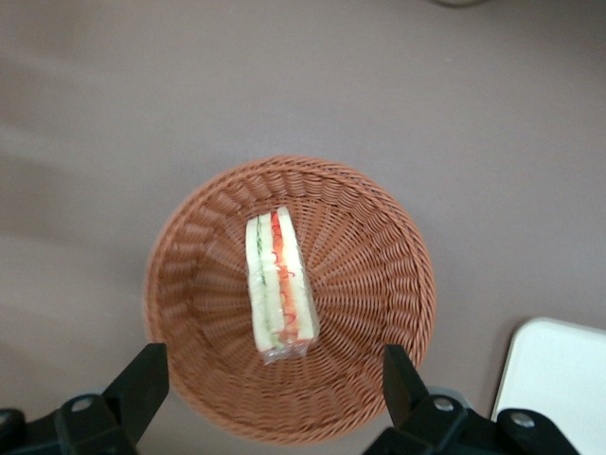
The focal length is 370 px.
[INFO] the basket at [379, 284] distance from viewpoint: 16 inches
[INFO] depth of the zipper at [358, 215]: zipper not found
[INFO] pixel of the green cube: no green cube in view
